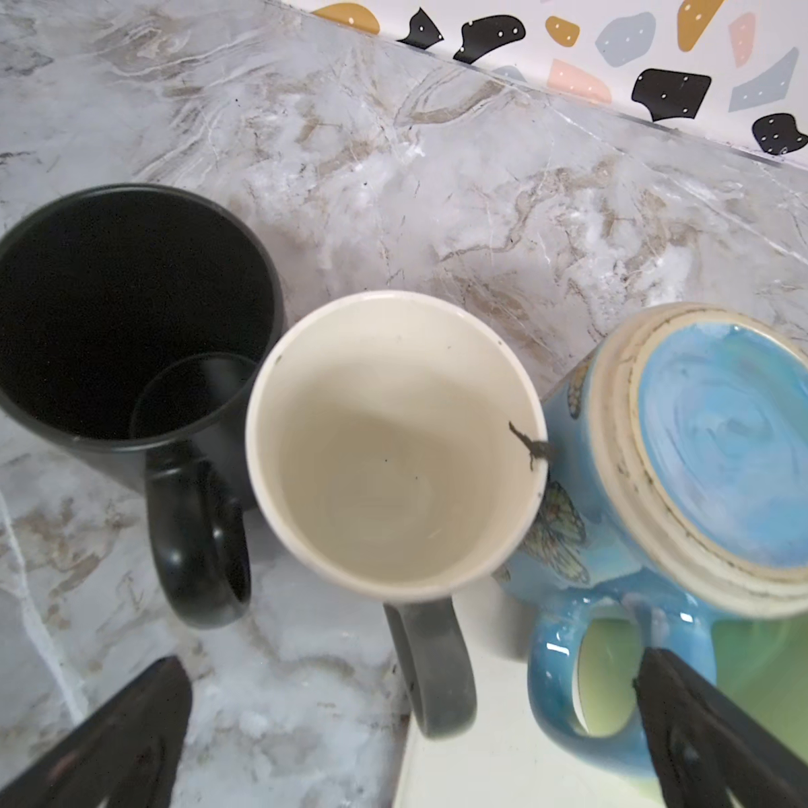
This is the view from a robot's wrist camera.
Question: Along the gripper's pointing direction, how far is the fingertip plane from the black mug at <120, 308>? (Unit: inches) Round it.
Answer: 4 in.

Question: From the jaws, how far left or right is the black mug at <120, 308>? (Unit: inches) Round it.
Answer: Left by 4 in.

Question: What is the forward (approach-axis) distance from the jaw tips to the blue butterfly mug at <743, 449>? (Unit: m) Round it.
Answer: 0.04 m.

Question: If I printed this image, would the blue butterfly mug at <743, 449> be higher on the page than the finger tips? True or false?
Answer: True.

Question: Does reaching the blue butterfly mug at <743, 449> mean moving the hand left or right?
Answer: Right.

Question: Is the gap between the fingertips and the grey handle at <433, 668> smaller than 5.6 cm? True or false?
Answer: True.

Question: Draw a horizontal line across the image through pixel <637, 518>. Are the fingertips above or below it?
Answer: Below.

